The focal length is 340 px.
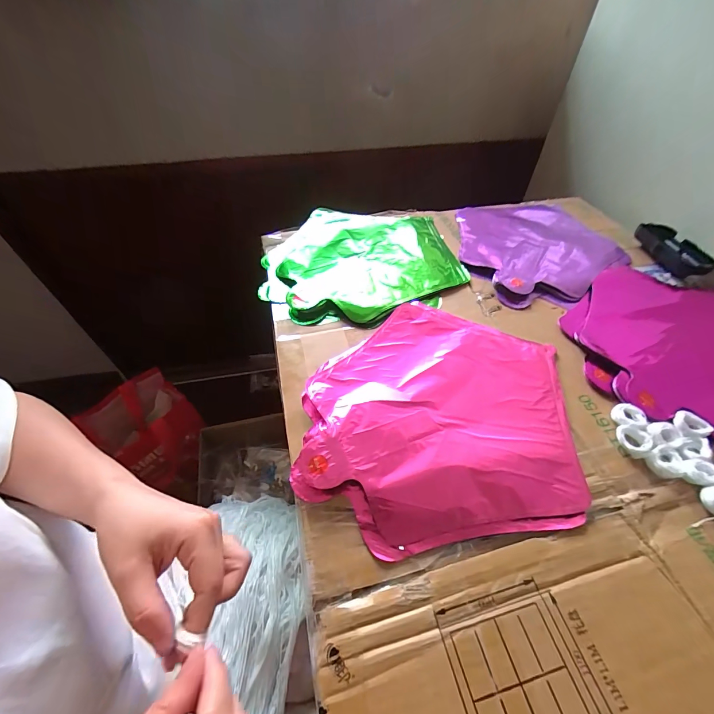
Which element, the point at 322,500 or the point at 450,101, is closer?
the point at 322,500

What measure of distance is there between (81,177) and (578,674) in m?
1.11

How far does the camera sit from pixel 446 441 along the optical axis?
0.29 metres

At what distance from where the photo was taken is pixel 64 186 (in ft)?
2.51

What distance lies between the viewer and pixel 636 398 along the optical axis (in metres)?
0.32

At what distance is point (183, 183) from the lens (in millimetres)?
777

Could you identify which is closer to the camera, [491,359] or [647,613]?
[647,613]

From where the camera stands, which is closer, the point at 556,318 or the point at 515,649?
the point at 515,649

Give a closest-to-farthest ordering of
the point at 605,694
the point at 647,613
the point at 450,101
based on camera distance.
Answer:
the point at 605,694 → the point at 647,613 → the point at 450,101

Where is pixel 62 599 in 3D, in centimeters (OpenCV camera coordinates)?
(-20.4, 16.8, 23.3)

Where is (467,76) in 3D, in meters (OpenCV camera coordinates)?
(0.277, -0.702, 0.841)

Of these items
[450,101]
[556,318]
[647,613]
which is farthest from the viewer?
[450,101]

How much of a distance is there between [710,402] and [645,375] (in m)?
0.06

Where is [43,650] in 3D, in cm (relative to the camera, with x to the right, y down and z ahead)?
(-19.8, 18.6, 21.3)

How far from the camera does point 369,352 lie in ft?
1.15

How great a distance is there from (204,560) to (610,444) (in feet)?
1.11

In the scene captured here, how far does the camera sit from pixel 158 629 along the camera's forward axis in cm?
19.8

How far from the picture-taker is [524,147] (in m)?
0.92

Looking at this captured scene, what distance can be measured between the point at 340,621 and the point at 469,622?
0.08 meters

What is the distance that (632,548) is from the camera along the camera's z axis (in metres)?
0.24

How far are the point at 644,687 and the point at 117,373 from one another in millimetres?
1495

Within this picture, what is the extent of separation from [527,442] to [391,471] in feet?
0.40

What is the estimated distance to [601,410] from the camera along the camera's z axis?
322 millimetres
